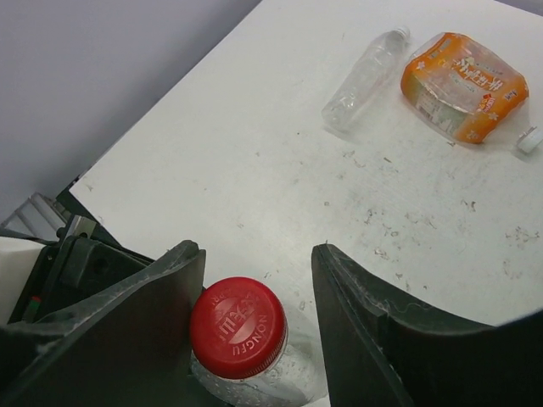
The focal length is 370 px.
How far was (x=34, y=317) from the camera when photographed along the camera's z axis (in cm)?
15.9

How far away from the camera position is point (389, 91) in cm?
58.1

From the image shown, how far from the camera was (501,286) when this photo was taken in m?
0.44

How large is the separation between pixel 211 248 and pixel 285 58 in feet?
1.18

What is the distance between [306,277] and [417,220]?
0.547 ft

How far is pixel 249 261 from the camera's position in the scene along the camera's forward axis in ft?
1.68

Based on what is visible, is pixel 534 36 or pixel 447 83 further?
pixel 534 36

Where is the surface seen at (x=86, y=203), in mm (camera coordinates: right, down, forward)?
(-306, -1, 604)

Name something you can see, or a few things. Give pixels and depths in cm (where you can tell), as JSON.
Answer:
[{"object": "crushed orange-labelled bottle", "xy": [463, 85], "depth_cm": 49.0}, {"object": "loose white cap", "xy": [532, 140], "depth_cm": 46.9}, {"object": "slim clear bottle", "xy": [361, 81]}]

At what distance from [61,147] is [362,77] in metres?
0.50

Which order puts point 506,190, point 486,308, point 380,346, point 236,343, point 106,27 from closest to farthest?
point 380,346 → point 236,343 → point 486,308 → point 506,190 → point 106,27

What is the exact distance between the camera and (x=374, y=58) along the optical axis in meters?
0.55

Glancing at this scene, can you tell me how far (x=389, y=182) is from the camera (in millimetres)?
520

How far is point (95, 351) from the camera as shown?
0.05m

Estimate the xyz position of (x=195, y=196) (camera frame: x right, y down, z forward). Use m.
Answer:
(-0.118, -0.011, 0.570)

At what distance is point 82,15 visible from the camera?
51.6 centimetres

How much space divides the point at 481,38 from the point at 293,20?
1.040 ft

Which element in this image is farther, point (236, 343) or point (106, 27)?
point (106, 27)
